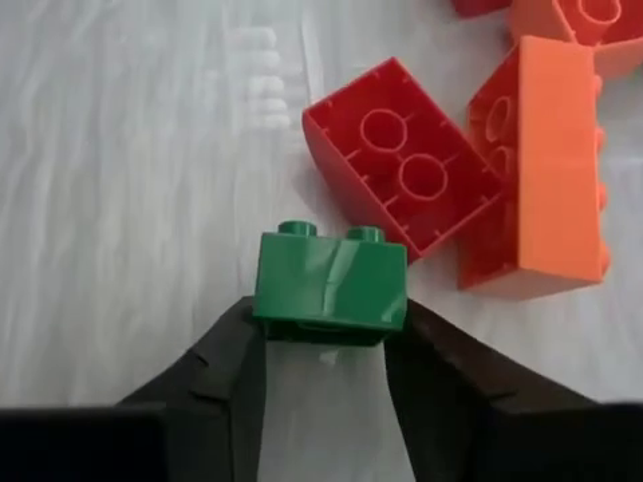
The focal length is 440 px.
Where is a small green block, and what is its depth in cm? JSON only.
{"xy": [331, 284], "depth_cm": 8.7}
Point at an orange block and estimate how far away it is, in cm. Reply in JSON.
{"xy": [539, 161], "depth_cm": 10.5}
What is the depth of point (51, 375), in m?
0.117
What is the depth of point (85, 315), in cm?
12.2
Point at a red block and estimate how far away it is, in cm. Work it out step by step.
Position in the image: (398, 154)
Edges: (344, 87), (450, 235)
Apparent size = √((450 - 344)² + (235 - 87)²) = 182 px
Physical size ≈ 4.8 cm
Depth = focal length × physical size / apparent size = 440 × 4.8 / 182 = 11.6 cm
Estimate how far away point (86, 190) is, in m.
0.132
